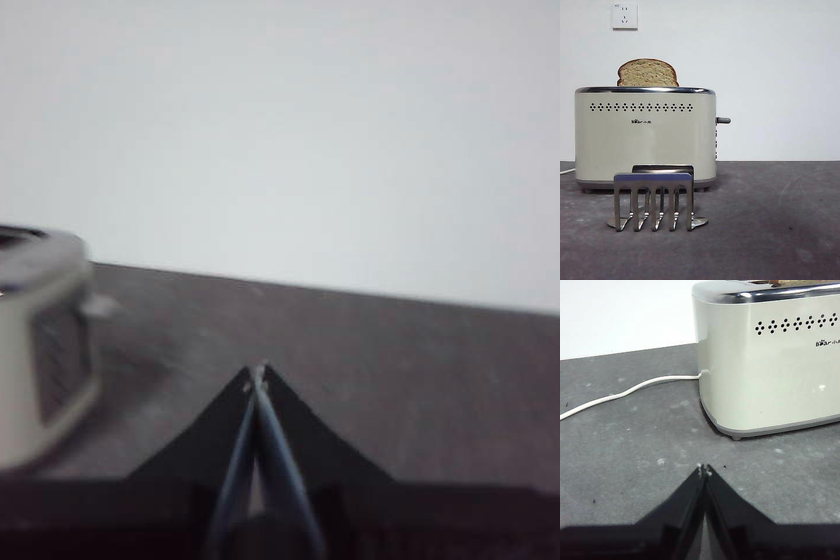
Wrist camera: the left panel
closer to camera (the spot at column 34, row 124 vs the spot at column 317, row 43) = the spot at column 317, row 43
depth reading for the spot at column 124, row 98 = 30.6 inches
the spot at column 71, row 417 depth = 18.2 inches
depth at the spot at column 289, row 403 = 4.2 inches
